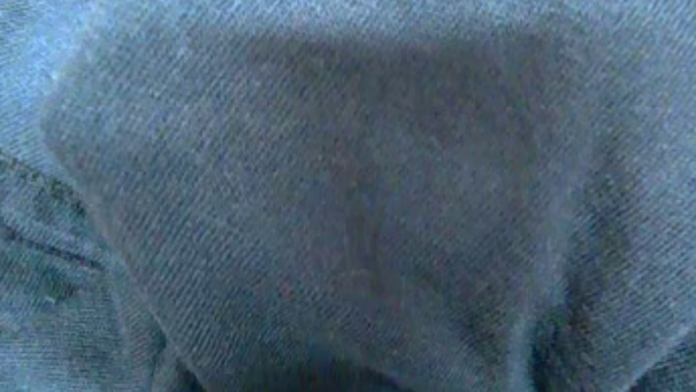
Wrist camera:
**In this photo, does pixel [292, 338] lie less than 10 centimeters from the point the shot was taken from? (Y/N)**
Y

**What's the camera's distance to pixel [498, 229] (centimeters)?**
By my estimate, pixel [498, 229] is 7.4 centimeters from the camera.

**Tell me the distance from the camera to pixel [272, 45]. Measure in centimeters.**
Along the camera's viewing axis, pixel [272, 45] is 7.5 centimeters out.

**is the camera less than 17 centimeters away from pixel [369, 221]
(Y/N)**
Y

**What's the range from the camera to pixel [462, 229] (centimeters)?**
Along the camera's viewing axis, pixel [462, 229] is 7.5 centimeters out.

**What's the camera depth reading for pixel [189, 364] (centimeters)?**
The image puts pixel [189, 364] at a depth of 7.9 centimeters.

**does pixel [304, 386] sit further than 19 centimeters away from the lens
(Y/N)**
N

